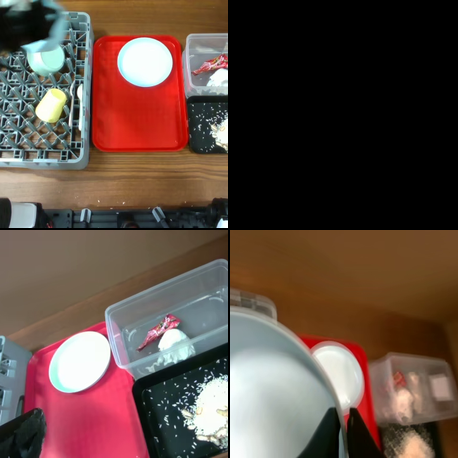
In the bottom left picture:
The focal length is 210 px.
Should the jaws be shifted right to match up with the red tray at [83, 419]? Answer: no
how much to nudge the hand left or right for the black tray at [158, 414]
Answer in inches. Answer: It comes to 1.2 inches right.
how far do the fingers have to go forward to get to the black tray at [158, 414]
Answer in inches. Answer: The black tray at [158, 414] is 10.2 inches ahead.
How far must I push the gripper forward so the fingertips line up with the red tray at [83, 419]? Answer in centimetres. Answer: 28.7 centimetres along the approach axis.
